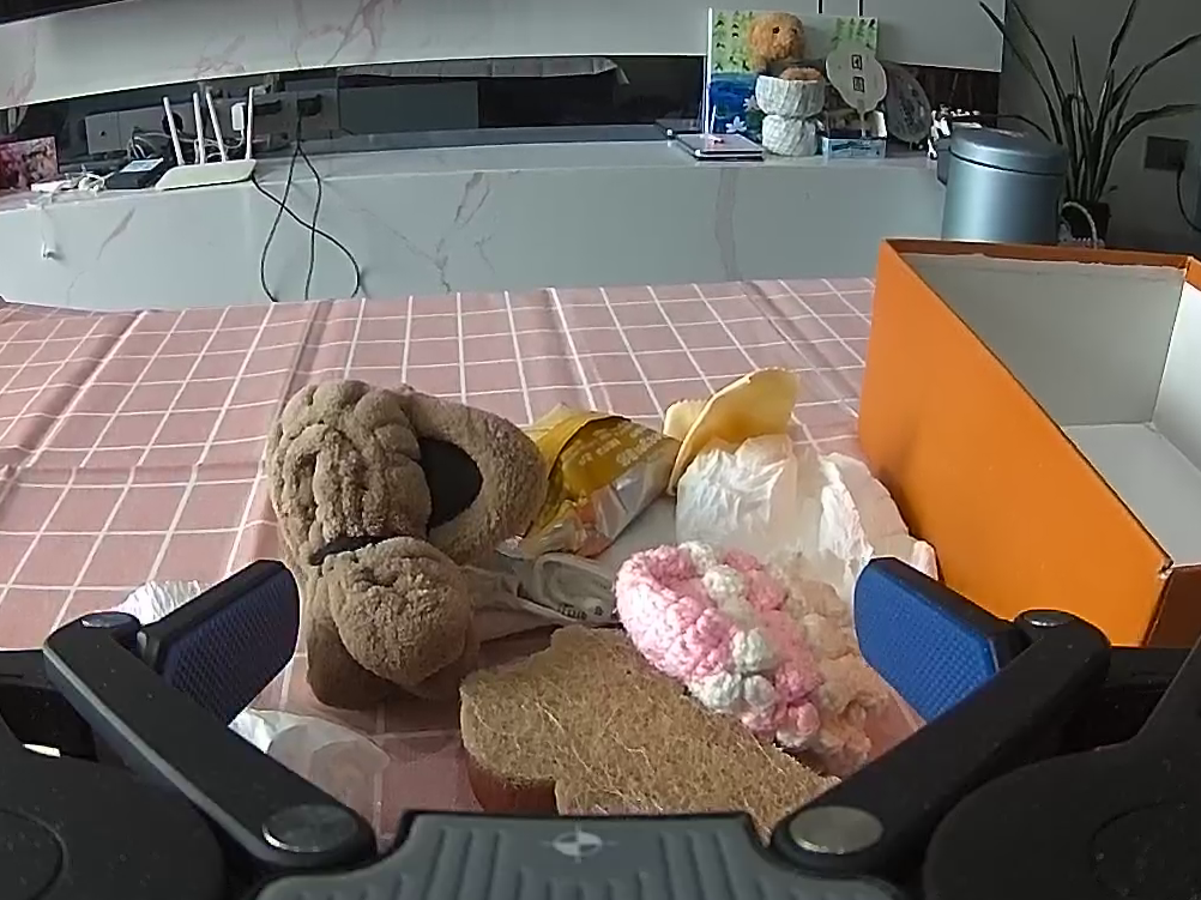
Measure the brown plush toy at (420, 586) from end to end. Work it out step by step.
True size ≈ 11.3 cm
Edges: (396, 391), (434, 696)
Size in pixels = √((434 − 396)² + (696 − 391)²) = 307 px
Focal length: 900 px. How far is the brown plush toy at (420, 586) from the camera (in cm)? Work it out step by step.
Depth = focal length × true size / size in pixels = 900 × 11.3 / 307 = 33.1 cm
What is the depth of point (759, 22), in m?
1.72
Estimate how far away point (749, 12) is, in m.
1.78
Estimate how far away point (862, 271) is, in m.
1.77
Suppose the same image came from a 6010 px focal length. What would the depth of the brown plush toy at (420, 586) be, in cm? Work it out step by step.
Depth = focal length × true size / size in pixels = 6010 × 11.3 / 307 = 221.2 cm
